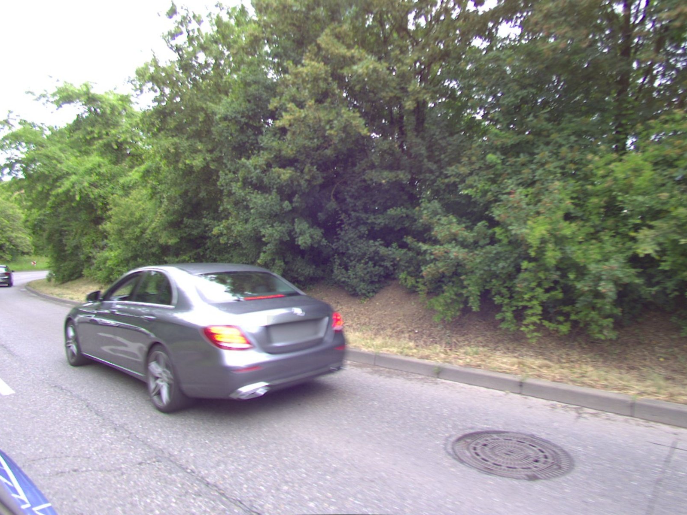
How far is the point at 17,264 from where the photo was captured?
194 ft

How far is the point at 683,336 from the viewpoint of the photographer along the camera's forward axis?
5.25 meters

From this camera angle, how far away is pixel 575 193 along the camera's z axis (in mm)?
5584

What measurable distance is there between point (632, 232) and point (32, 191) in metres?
25.0

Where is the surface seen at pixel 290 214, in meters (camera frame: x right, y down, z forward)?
(-1.16, -0.91, 9.44)

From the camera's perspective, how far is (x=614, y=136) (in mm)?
6046

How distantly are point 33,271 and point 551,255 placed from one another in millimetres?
70824

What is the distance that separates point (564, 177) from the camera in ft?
20.0

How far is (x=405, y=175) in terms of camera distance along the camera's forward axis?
809cm

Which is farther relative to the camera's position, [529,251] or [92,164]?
[92,164]

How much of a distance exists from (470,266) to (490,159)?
2.08 m

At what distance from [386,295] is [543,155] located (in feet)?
13.2

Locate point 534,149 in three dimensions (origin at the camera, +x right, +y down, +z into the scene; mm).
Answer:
(3029, -1658, 6758)

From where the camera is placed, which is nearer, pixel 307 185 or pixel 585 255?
pixel 585 255

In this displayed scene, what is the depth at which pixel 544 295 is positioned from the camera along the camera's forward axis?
5737 mm

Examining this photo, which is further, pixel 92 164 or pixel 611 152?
pixel 92 164

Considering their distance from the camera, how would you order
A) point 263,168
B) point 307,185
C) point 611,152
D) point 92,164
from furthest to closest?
point 92,164 > point 263,168 > point 307,185 > point 611,152

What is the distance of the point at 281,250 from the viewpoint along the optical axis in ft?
32.9

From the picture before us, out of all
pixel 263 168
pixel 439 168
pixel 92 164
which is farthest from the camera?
pixel 92 164

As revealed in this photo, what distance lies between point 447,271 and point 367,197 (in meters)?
2.93

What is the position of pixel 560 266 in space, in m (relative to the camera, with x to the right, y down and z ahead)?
(2.79, 0.12, 5.48)

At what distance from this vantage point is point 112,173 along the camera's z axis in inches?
846

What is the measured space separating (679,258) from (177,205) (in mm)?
11826
